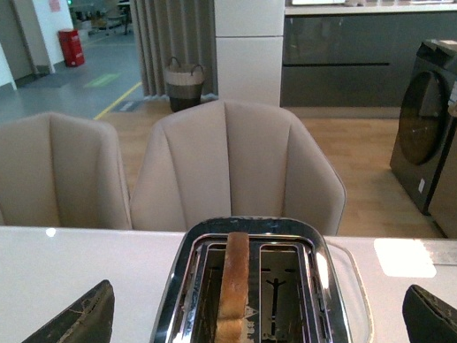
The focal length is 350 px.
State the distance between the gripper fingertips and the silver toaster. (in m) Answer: 0.187 m
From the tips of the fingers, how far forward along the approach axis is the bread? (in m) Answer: 0.116 m
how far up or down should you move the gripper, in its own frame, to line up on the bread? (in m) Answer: down: 0.108 m
